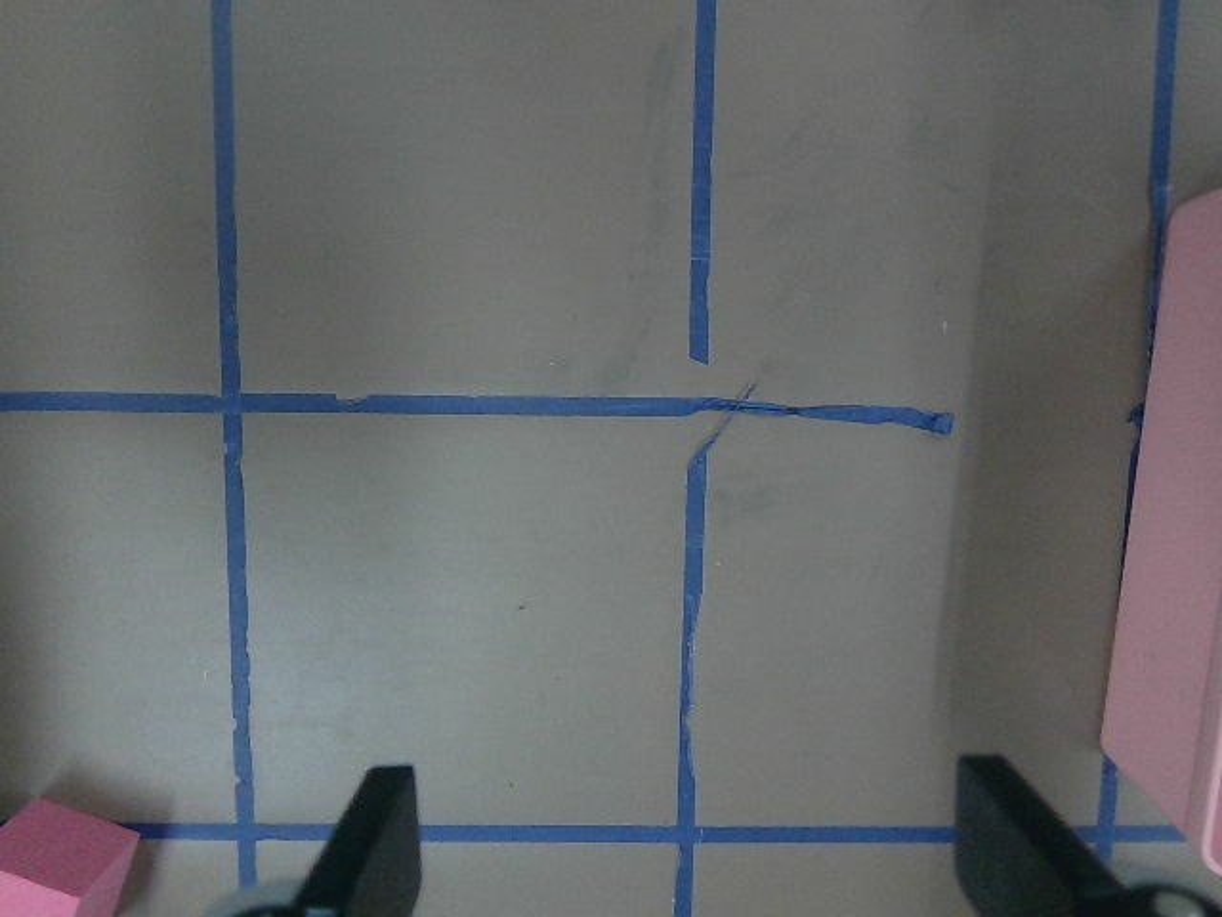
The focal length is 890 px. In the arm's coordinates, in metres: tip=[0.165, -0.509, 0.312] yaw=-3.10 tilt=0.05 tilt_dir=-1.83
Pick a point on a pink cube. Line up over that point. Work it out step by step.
Pink cube: at (65, 860)
Going straight down, the gripper lands at: (633, 539)
Error right in the picture ~ -0.293 m
Error up in the picture ~ -0.152 m
Picture right, in the arm's axes = (cos(yaw), sin(yaw)) = (cos(-3.10), sin(-3.10)) = (-0.999, -0.042)
Picture up, in the arm's axes = (-sin(yaw), cos(yaw)) = (0.042, -0.999)
Move = error right * picture right + error up * picture up = -0.293 * (-0.999, -0.042) + (-0.152) * (0.042, -0.999) = (0.286, 0.164) m
Goal = tip + move = (0.165, -0.509) + (0.286, 0.164) = (0.451, -0.345) m
Length of the move = sqrt(0.286**2 + 0.164**2) = 0.330 m
Already lined up (within 0.02 m)? 0.330 >= 0.02, so no
